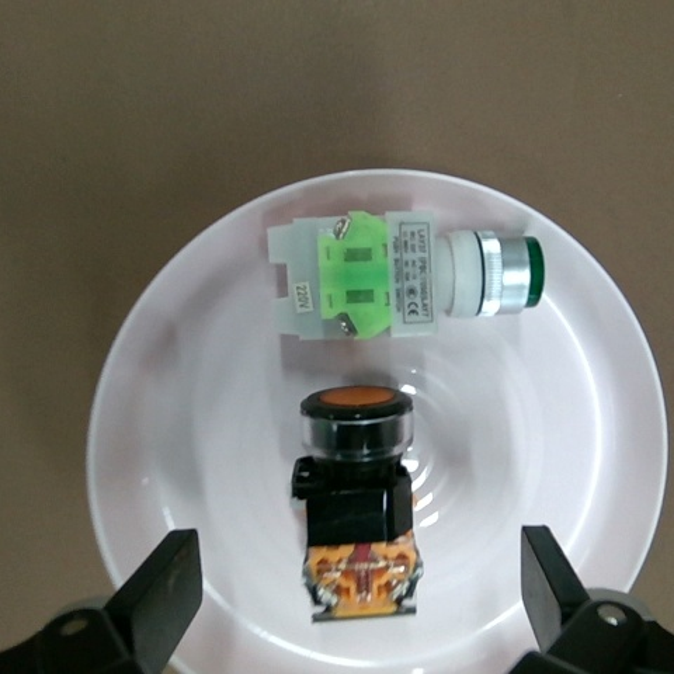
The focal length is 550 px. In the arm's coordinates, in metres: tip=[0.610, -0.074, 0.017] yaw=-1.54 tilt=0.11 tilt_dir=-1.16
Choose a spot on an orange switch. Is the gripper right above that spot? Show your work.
Orange switch: pixel (354, 507)
Where the gripper would land: (360, 537)
Error right in the image: about -0.003 m
Error up in the image: about 0.010 m
Image right, in the arm's axes = (cos(yaw), sin(yaw)) = (cos(-1.54), sin(-1.54)) = (0.031, -1.000)
Image up, in the arm's axes = (-sin(yaw), cos(yaw)) = (1.000, 0.031)
Move = error right * image right + error up * image up = -0.003 * (0.031, -1.000) + 0.010 * (1.000, 0.031) = (0.010, 0.003) m
New position = tip + move = (0.610, -0.074) + (0.010, 0.003) = (0.620, -0.071) m
Distance to move = sqrt(0.010^2 + 0.003^2) = 0.010 m
Lined up (within 0.02 m)? 0.010 < 0.02, so yes
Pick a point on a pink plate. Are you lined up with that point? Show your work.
Pink plate: pixel (170, 407)
Where the gripper would land: (360, 537)
Error right in the image: about -0.060 m
Error up in the image: about 0.037 m
Image right, in the arm's axes = (cos(yaw), sin(yaw)) = (cos(-1.54), sin(-1.54)) = (0.031, -1.000)
Image up, in the arm's axes = (-sin(yaw), cos(yaw)) = (1.000, 0.031)
Move = error right * image right + error up * image up = -0.060 * (0.031, -1.000) + 0.037 * (1.000, 0.031) = (0.035, 0.061) m
New position = tip + move = (0.610, -0.074) + (0.035, 0.061) = (0.645, -0.013) m
Distance to move = sqrt(0.035^2 + 0.061^2) = 0.070 m
Lined up (within 0.02 m)? 0.070 >= 0.02, so no
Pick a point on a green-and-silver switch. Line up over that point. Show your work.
Green-and-silver switch: pixel (393, 275)
Where the gripper would land: (360, 537)
Error right in the image: about 0.010 m
Error up in the image: about 0.078 m
Image right, in the arm's axes = (cos(yaw), sin(yaw)) = (cos(-1.54), sin(-1.54)) = (0.031, -1.000)
Image up, in the arm's axes = (-sin(yaw), cos(yaw)) = (1.000, 0.031)
Move = error right * image right + error up * image up = 0.010 * (0.031, -1.000) + 0.078 * (1.000, 0.031) = (0.078, -0.008) m
New position = tip + move = (0.610, -0.074) + (0.078, -0.008) = (0.688, -0.082) m
Distance to move = sqrt(0.078^2 + (-0.008)^2) = 0.078 m
Lined up already (within 0.02 m)? 0.078 >= 0.02, so no
